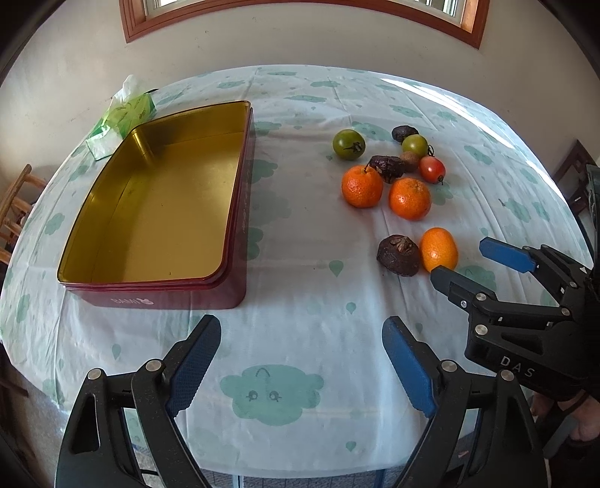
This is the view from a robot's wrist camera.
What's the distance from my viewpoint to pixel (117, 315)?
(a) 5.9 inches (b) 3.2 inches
(a)
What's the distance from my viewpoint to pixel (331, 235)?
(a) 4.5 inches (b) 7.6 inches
(b)
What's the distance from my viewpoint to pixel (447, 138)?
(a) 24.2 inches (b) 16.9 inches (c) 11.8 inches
(c)
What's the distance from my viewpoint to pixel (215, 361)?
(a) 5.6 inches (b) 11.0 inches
(a)
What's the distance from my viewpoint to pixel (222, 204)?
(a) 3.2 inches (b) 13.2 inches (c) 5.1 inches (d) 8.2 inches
(d)
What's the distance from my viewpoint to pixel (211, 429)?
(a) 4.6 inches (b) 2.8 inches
(a)
